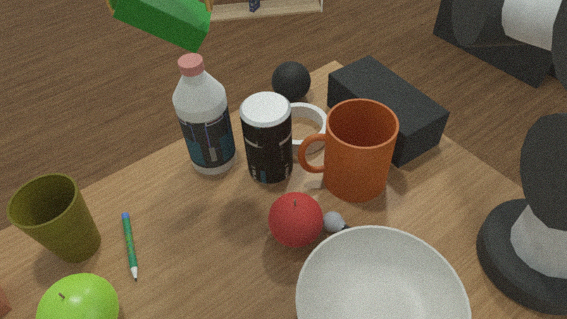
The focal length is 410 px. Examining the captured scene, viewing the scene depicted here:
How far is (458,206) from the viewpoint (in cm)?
55.4

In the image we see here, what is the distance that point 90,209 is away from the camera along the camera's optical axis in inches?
22.57

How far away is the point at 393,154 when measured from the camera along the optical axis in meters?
0.593

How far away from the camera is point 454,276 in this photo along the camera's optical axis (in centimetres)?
44.6

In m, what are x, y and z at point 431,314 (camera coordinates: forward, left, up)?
(0.451, -0.163, -0.170)

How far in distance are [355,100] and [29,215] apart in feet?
1.391

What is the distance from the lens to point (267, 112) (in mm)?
510

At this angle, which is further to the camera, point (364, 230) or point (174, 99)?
point (174, 99)

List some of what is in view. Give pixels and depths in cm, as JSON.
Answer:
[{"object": "bulb", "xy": [334, 222], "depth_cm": 51.7}, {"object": "mug", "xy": [351, 162], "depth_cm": 50.5}, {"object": "can", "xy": [267, 137], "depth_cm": 51.3}, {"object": "box", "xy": [397, 96], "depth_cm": 60.3}]

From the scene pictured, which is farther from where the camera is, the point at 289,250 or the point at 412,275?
the point at 289,250

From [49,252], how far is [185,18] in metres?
0.368

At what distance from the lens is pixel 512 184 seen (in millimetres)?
574

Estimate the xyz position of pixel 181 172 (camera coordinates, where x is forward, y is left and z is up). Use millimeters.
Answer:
(612, 152, -19)

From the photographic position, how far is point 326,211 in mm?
557

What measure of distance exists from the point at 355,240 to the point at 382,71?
0.286m

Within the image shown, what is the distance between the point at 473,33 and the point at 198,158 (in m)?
0.395

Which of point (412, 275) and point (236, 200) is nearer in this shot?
point (412, 275)

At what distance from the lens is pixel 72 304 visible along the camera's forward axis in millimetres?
410
